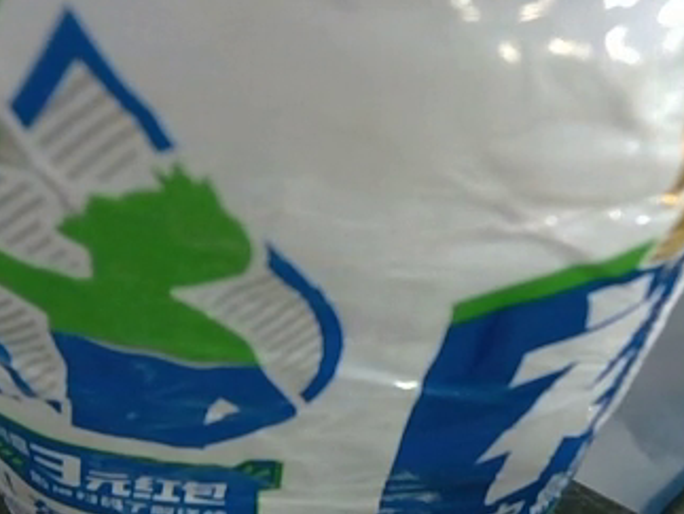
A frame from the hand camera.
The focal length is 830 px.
Measure the straight-line distance from the spot at pixel [384, 123] to the spot at pixel [651, 299]. (Unit: m) Round it. Answer: 0.03 meters.
Tell me how far into the scene the spot at pixel [619, 500] sits, measured from the camera. (Unit: m) Round it. Answer: 0.63 meters.
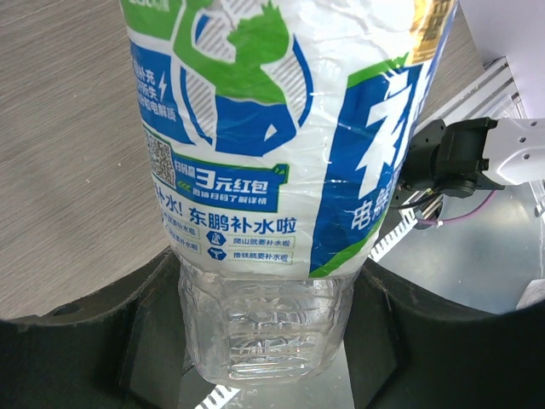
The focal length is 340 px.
Measure the straight-line distance from the spot at pixel [515, 32] to the spot at pixel [287, 214]. (Unit: m) Round it. Answer: 0.71 meters.
Tell me how far into the scene the spot at pixel [28, 311] sits, measured from the camera. (Unit: m) Round it. Answer: 0.32 meters.
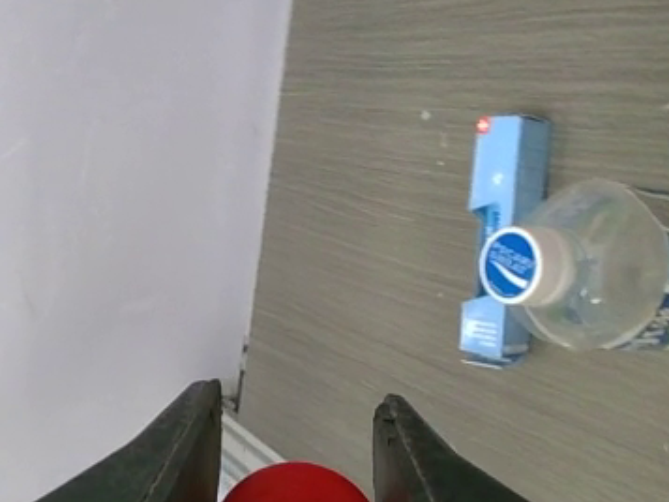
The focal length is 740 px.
Measure the straight-line distance from the spot at pixel [252, 167] to the spot at pixel [525, 30]. (Unit: m) Round it. Answer: 0.40 meters.
Tell me how far into the scene the spot at pixel [403, 495] sits, measured from the camera. (Unit: m) Round it. Answer: 0.10 meters.
